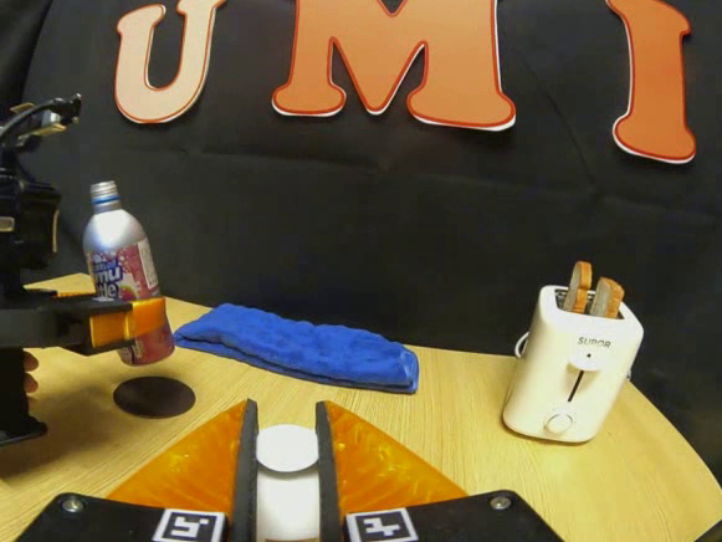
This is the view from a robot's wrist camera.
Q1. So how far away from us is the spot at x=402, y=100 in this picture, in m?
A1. About 0.500 metres.

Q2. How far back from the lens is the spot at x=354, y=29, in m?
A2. About 0.479 metres.

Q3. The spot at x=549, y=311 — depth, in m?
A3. About 0.388 metres.

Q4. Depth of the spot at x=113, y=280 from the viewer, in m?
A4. About 0.255 metres.

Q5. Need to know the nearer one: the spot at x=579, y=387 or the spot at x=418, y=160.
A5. The spot at x=579, y=387.

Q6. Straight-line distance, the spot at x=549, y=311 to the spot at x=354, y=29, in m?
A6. About 0.495 metres.

